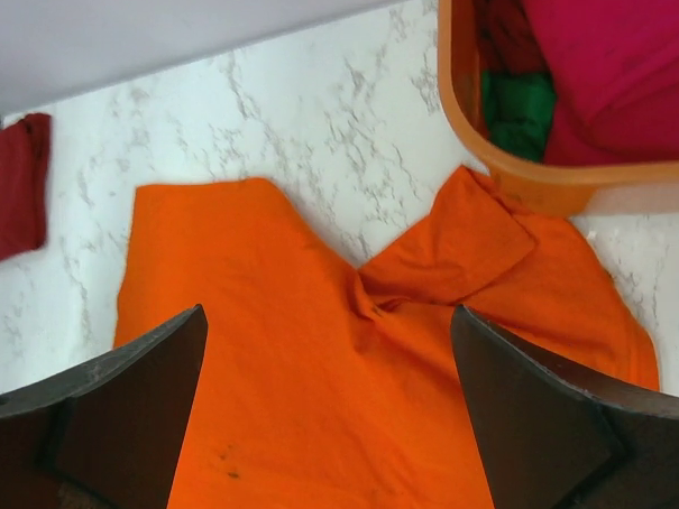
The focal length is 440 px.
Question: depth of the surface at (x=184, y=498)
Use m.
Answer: The surface at (x=184, y=498) sits about 0.475 m away.

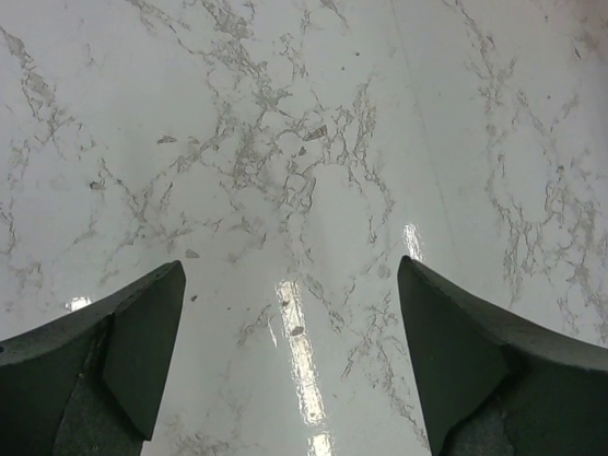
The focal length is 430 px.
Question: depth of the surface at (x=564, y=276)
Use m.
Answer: The surface at (x=564, y=276) sits about 0.448 m away.

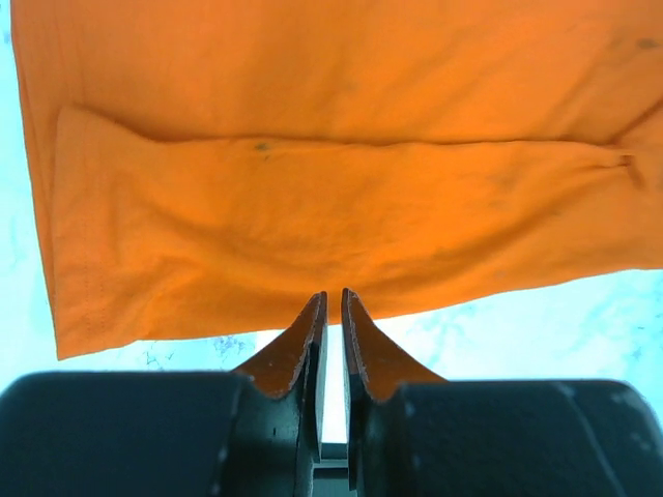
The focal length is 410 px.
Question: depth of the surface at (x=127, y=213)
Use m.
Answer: The surface at (x=127, y=213) sits about 0.214 m away.

